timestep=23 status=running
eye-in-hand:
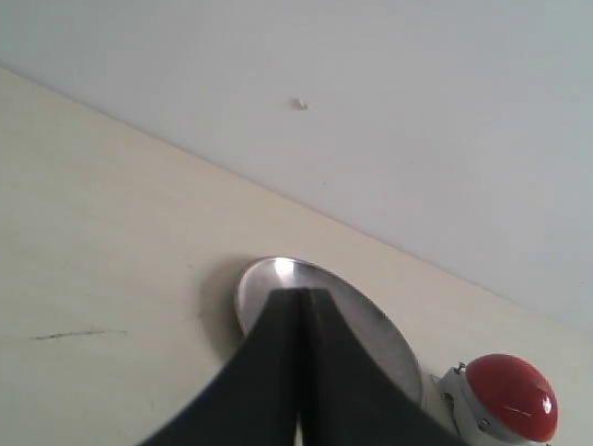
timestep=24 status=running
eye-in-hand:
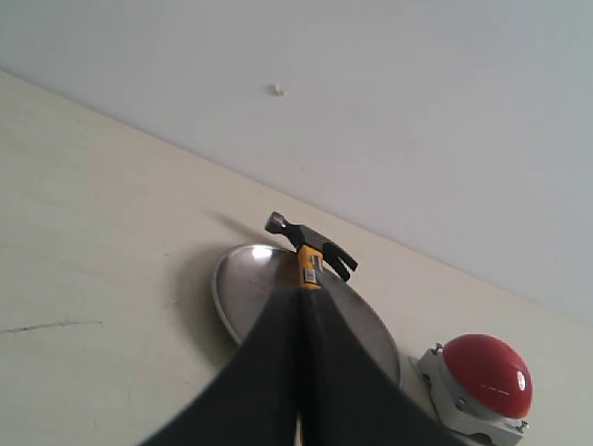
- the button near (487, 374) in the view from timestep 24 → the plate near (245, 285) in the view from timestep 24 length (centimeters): 23
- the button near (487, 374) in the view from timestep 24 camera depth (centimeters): 50
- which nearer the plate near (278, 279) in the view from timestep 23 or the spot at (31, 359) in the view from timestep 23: spot at (31, 359) in the view from timestep 23
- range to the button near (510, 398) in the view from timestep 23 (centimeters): 50
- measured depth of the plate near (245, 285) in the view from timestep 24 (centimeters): 51
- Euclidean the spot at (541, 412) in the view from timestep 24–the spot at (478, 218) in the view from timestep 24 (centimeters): 27
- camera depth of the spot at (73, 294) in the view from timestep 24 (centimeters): 40
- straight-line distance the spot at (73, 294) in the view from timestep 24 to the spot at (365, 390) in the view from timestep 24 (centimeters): 36
